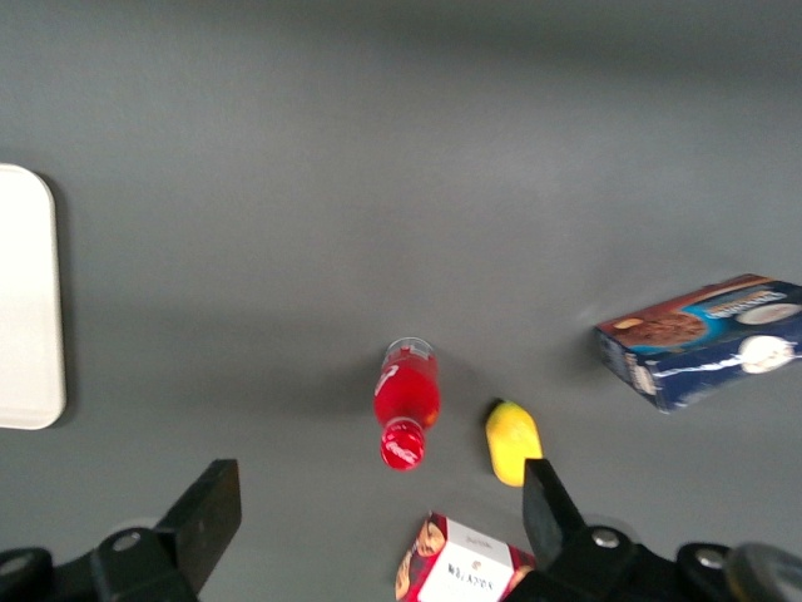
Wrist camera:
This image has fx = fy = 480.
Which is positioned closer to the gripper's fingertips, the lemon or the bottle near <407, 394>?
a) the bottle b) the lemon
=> a) the bottle
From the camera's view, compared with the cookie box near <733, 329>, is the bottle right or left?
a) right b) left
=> b) left
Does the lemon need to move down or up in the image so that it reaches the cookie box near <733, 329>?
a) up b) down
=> a) up
